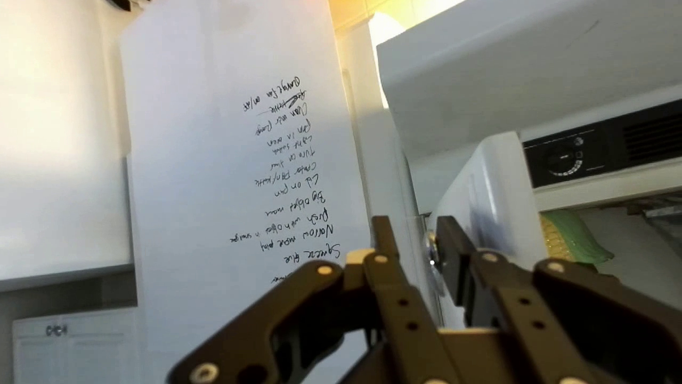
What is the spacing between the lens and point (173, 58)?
0.822 m

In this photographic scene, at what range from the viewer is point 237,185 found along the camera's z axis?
70.6cm

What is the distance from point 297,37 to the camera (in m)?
0.621

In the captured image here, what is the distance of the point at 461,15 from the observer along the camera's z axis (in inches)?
12.73

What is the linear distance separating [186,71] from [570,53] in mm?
708

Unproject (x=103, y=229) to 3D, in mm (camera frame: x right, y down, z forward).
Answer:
(-572, 83, 930)

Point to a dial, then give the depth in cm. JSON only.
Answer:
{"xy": [565, 158], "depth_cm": 39.7}

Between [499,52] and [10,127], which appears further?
[10,127]

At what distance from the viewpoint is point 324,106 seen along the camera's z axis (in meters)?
0.592

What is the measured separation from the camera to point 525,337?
0.275ft

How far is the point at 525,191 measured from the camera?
0.140 m

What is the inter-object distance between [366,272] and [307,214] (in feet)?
1.629

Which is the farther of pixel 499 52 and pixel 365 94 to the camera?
pixel 365 94

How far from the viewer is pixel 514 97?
37.4 cm

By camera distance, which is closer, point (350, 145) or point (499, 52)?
point (499, 52)

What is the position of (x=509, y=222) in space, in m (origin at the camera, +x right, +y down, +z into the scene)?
(0.058, 0.010, 0.137)

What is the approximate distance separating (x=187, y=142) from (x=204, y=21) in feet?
0.781

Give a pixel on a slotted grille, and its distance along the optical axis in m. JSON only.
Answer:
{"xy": [653, 131], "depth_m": 0.362}

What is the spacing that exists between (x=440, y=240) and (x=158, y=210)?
83.5 centimetres
